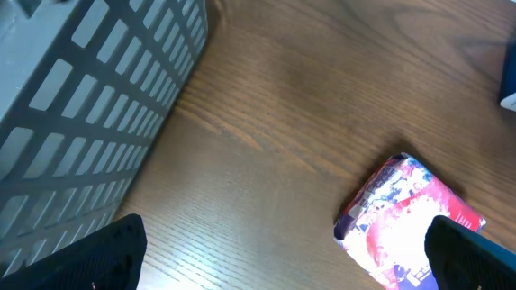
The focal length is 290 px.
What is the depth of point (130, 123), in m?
0.244
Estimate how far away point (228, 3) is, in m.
0.409
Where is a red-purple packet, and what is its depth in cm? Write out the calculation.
Location: (384, 222)
Opposite edges: (369, 272), (444, 185)
Apparent span = √((444 - 369)² + (272 - 185)²) = 115 px
Actual span ≈ 12.7 cm
Distance from the camera = focal length × actual span / apparent span = 290 × 12.7 / 115 = 32.0 cm
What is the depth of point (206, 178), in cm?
36.9
